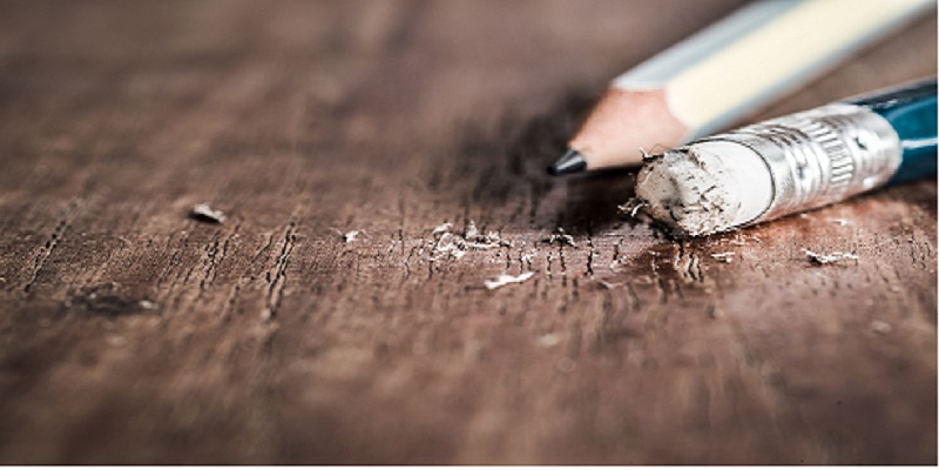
what length is the metal ferrule
Measure in centimeters.
Roughly 1.5 cm at its longest.
Can I get the width of the metal ferrule? Measure in centimeters.
roughly 0.7 cm
Can you tell how far the metal ferrule is from the camera? Measure in centimeters.
11.9 cm or so.
